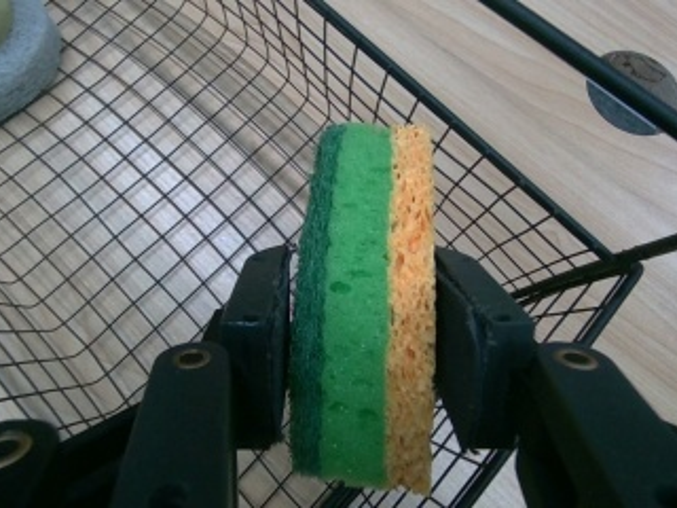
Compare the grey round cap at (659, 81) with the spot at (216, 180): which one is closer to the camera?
the spot at (216, 180)
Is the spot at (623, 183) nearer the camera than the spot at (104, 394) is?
no
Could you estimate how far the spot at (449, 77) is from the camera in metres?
~0.226m
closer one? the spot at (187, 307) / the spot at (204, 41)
the spot at (187, 307)
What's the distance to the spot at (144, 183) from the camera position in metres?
~0.194m
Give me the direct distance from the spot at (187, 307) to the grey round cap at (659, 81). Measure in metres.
~0.255m
